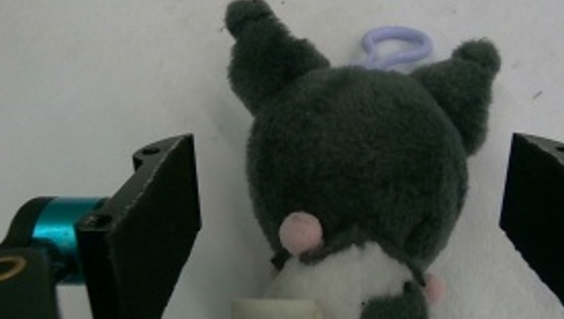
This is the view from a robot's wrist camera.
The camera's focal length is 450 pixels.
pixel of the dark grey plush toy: (352, 154)
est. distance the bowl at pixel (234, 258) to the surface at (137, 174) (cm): No bowl in view.
